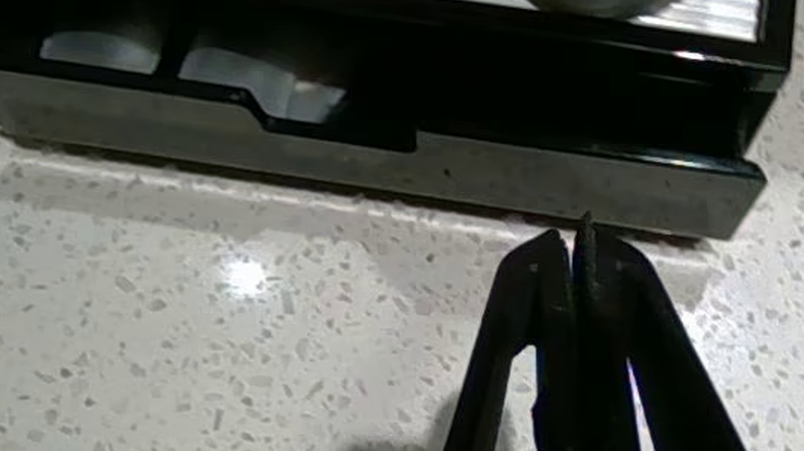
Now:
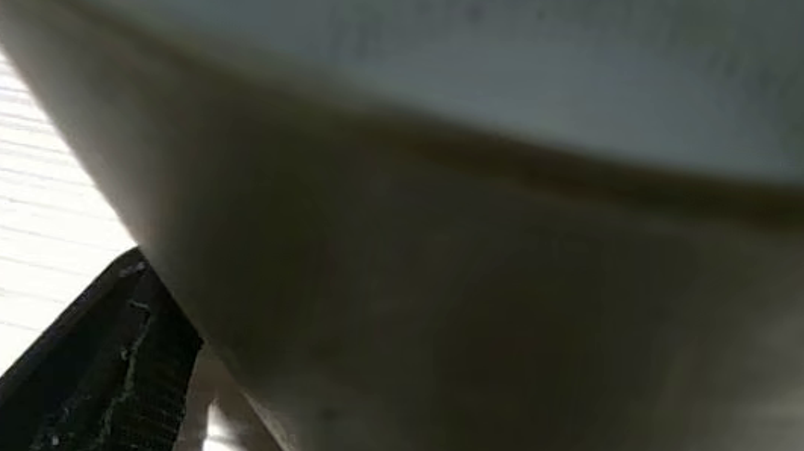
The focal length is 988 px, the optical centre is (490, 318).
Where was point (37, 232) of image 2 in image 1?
out of view
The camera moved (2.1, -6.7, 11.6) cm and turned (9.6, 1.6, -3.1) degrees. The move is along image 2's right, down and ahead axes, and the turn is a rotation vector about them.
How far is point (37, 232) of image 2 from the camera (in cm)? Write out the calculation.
Same point in image 1: out of view, so can't triangulate
Depth ≈ 14.9 cm
